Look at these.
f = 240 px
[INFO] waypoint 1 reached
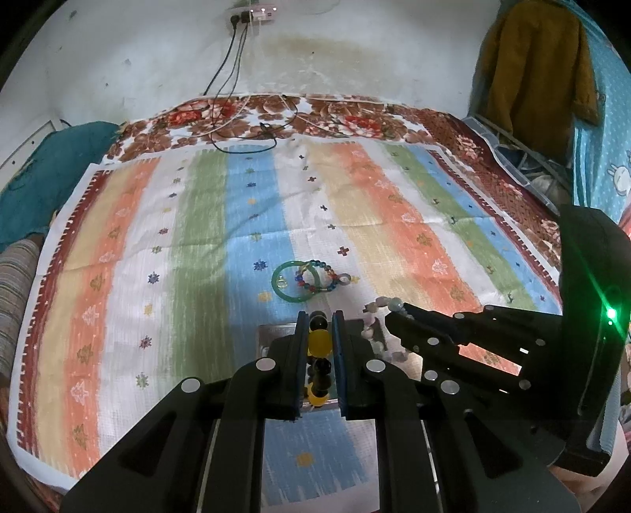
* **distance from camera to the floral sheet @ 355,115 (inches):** 32.4
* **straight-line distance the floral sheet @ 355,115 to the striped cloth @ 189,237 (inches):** 30.6
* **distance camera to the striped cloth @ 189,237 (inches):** 15.7
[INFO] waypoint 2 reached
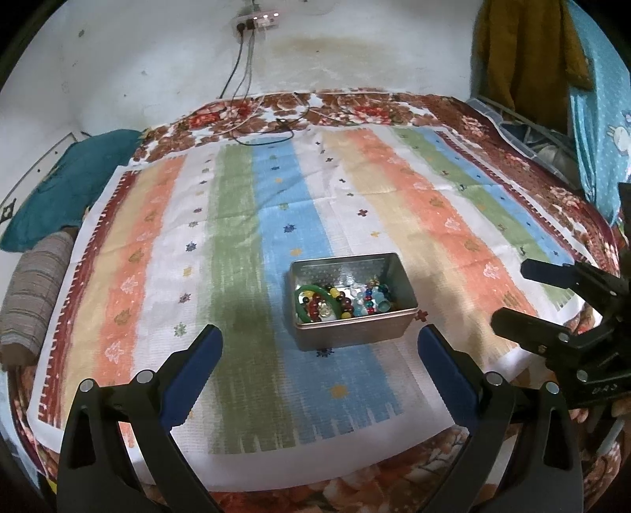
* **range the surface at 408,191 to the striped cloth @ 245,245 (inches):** 14.7
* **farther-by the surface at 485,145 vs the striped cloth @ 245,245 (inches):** 15.9
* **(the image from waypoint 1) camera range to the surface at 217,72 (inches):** 26.0
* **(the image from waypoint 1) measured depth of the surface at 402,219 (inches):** 19.8
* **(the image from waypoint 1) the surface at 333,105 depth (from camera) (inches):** 32.3
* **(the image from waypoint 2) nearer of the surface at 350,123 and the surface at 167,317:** surface at 167,317
